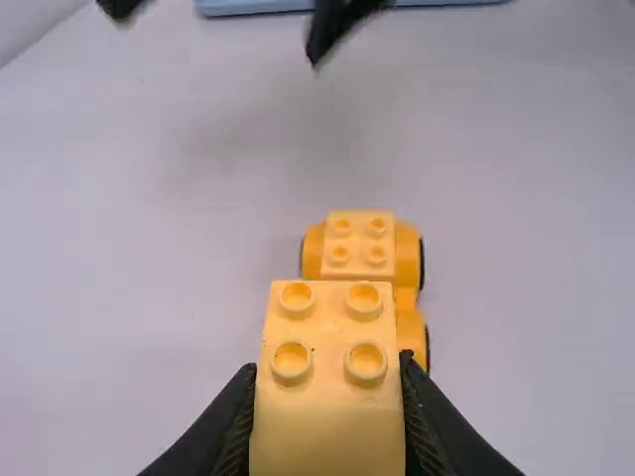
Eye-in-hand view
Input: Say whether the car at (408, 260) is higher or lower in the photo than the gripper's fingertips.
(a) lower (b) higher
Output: b
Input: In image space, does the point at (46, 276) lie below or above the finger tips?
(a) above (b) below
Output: a
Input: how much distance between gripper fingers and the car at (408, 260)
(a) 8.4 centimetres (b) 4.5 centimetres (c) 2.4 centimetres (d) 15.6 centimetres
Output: a
